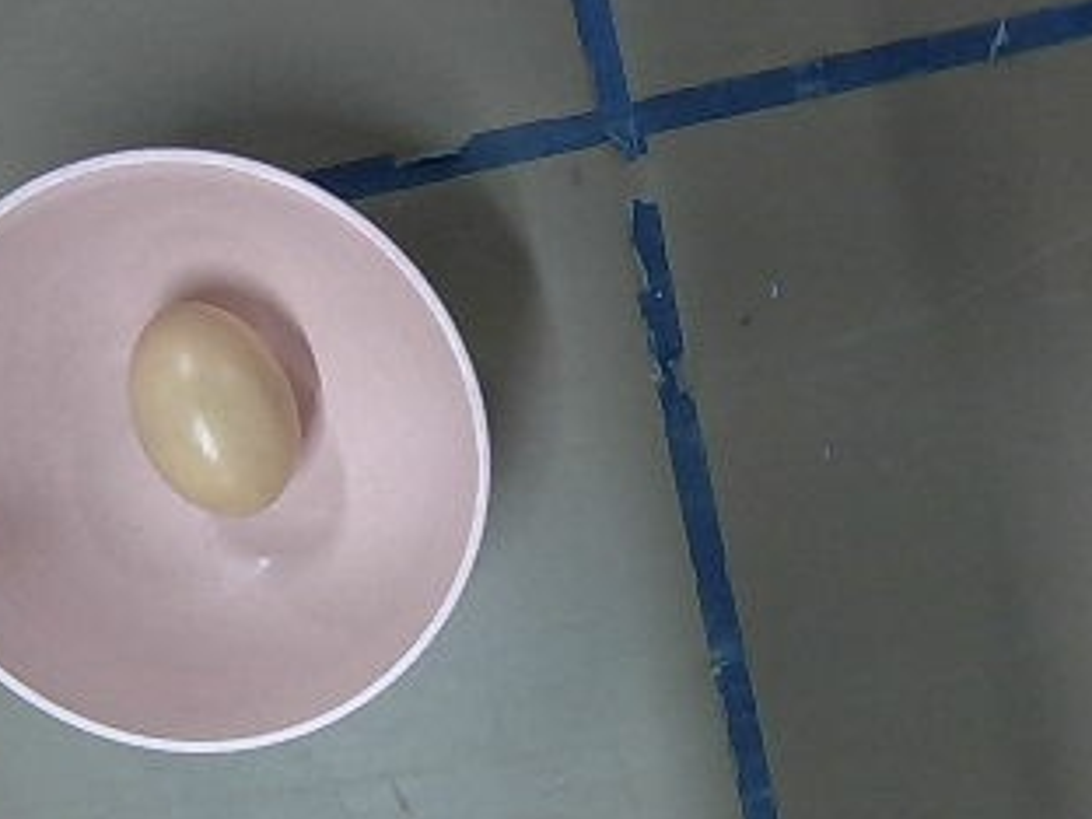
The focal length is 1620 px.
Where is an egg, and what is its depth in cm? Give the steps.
Pixel: (208, 390)
Endpoints: (154, 320), (272, 498)
Apparent size = √((272 − 154)² + (498 − 320)²) = 214 px
Physical size ≈ 5.6 cm
Depth = focal length × physical size / apparent size = 1620 × 5.6 / 214 = 42.4 cm
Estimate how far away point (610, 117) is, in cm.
44.1
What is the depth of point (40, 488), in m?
0.443
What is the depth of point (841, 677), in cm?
47.5
